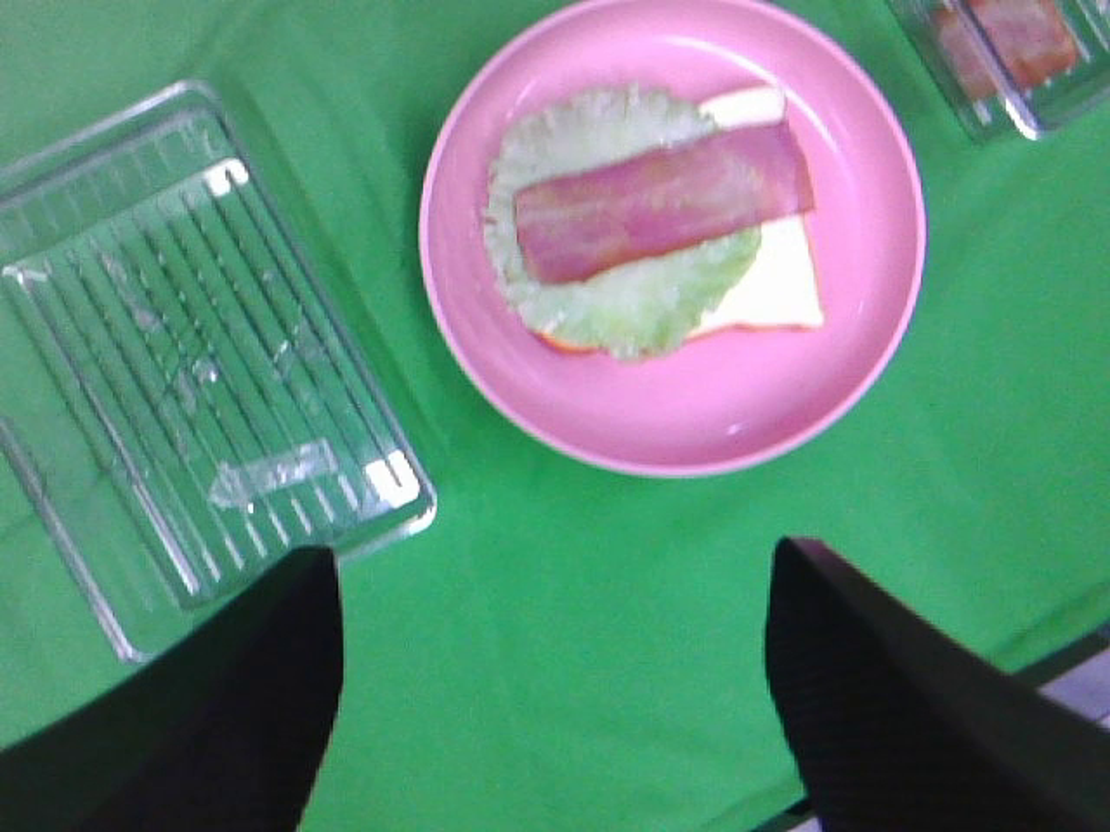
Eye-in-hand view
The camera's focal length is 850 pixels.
Operator: Would the bacon strip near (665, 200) be too wide to fit between fingers spread 0.087 meters apart?
[A] Yes [B] No
Robot: [B] No
Operator: In this photo, which way must the plate near (734, 399) travel vertically to reach the bacon strip: up or down?
[A] down [B] up
Robot: [B] up
Operator: Considering only horizontal position, should the plate near (734, 399) be moved right or left to be centred in the frame?
[A] left [B] right
Robot: [A] left
